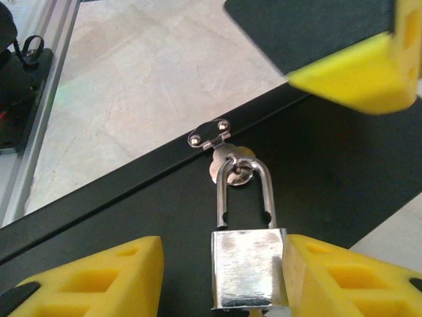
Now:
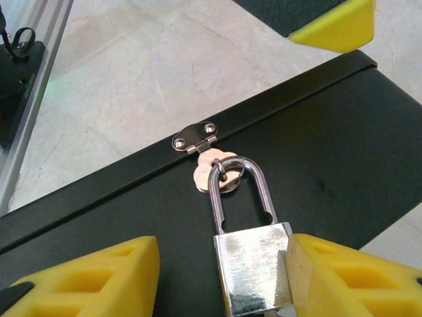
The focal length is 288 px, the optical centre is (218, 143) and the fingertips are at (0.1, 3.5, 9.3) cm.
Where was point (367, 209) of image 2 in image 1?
[375, 198]
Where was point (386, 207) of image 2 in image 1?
[392, 197]
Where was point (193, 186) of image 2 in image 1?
[209, 180]
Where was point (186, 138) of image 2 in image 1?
[201, 134]
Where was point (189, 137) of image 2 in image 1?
[204, 134]
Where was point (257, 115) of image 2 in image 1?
[268, 112]
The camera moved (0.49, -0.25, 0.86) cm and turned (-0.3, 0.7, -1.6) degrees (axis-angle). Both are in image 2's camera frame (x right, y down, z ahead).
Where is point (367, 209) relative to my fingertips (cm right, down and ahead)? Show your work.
Match in image 1: (375, 198)
Lens distortion: small
With the camera's turn undone = (375, 198) rotated by (0.3, -0.7, 1.6) degrees = (369, 200)
Shift in y = 200 - 209 = -9 px, too small to triangulate
Depth by eye ≈ 11.9 cm
Right of the camera = (x - centre x) * depth / focal length = (367 - 218) * 11.9 / 288 = 6.2 cm
Down from the camera = (y - centre y) * depth / focal length = (209 - 143) * 11.9 / 288 = 2.7 cm
From the fingertips = (right, down, depth) - fingertips = (6.2, 2.7, 11.9) - (0.1, 3.5, 9.3) = (6.1, -0.8, 2.6) cm
Is that point where the fingertips would close? no
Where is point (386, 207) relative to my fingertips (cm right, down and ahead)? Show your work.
Match in image 1: (392, 197)
Lens distortion: small
With the camera's turn undone = (392, 197) rotated by (0.3, -0.7, 1.6) degrees = (386, 200)
Shift in y = 200 - 207 = -7 px, too small to triangulate
Depth by eye ≈ 12.0 cm
Right of the camera = (x - centre x) * depth / focal length = (386 - 218) * 12.0 / 288 = 7.0 cm
Down from the camera = (y - centre y) * depth / focal length = (207 - 143) * 12.0 / 288 = 2.7 cm
From the fingertips = (right, down, depth) - fingertips = (7.0, 2.7, 12.0) - (0.1, 3.5, 9.3) = (6.9, -0.8, 2.7) cm
Is that point where the fingertips would close? no
